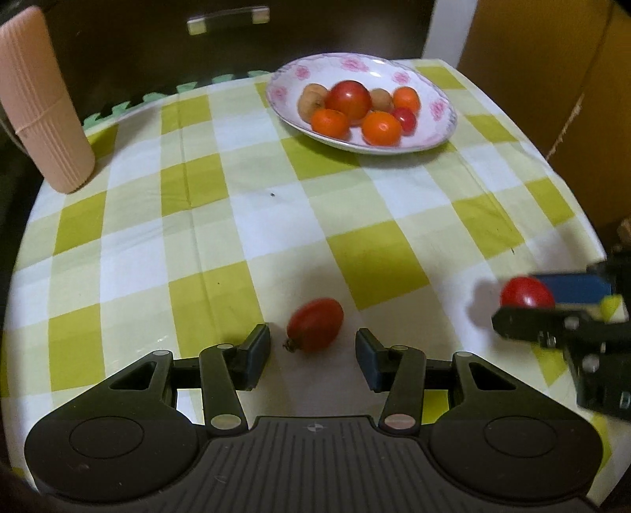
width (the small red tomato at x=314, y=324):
2.9 centimetres.
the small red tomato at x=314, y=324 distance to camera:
14.8 centimetres.
